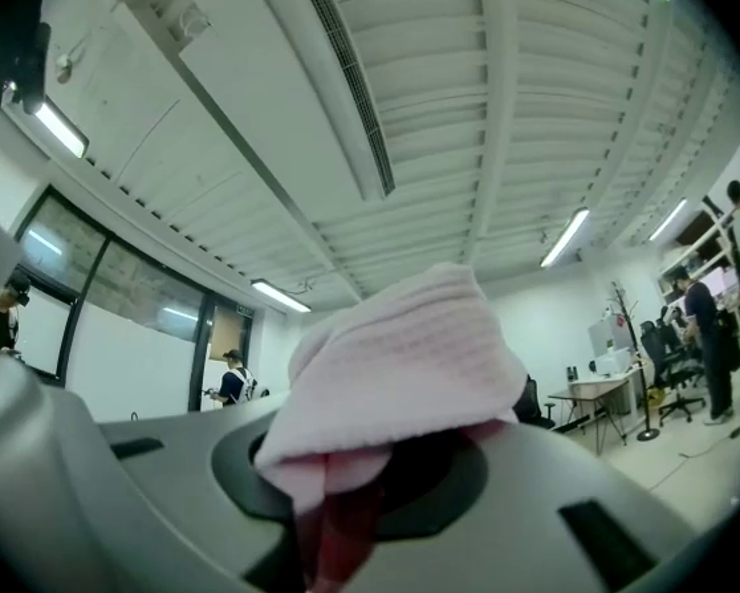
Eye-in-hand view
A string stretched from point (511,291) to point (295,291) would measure 12.3 ft.
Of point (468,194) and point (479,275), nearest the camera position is point (468,194).
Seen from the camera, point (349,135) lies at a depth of 3.2 ft.
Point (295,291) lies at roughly 11.0 ft from the camera.
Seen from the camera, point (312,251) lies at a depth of 6.9 ft.
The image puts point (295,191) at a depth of 4.2 ft.
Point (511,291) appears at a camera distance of 10.1 ft.
